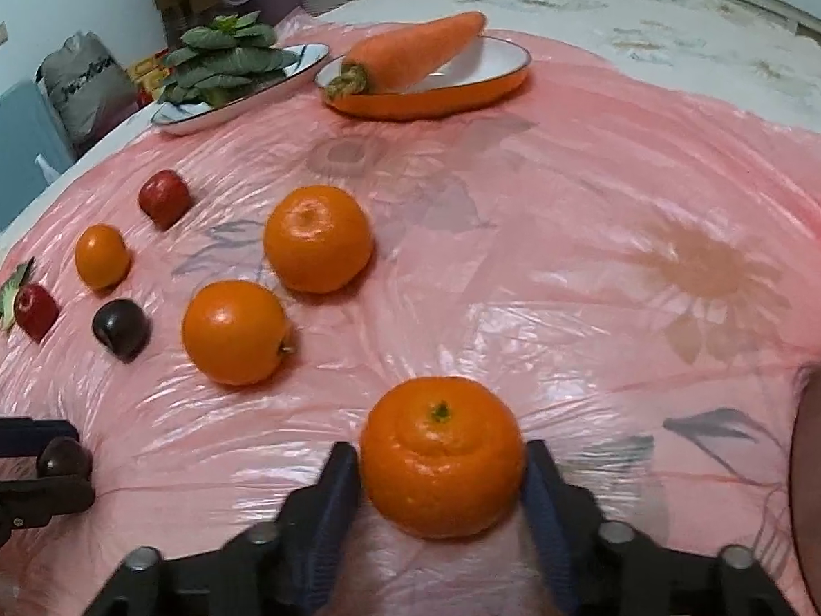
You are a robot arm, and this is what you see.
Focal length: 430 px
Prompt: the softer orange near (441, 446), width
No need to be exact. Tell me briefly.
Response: I'd put it at 41 millimetres.

